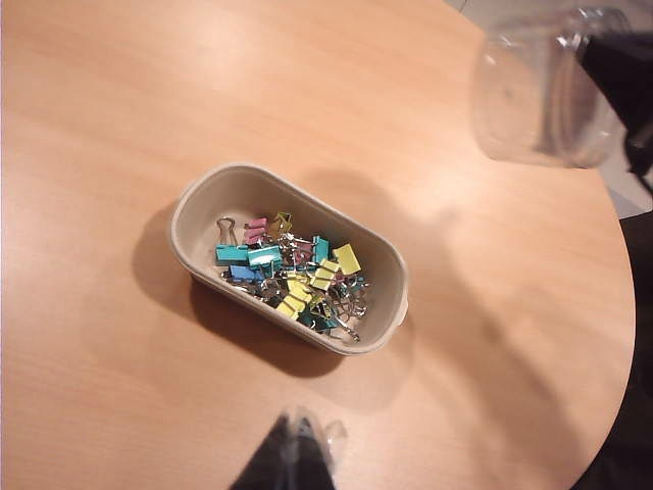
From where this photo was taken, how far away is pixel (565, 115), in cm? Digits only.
30.3
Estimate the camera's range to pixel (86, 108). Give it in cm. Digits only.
41.6
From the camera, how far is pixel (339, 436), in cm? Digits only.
34.8
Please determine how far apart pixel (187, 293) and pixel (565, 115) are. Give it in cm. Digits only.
29.8
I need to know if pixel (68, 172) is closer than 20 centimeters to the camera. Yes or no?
no
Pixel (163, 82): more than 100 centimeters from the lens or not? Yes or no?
no
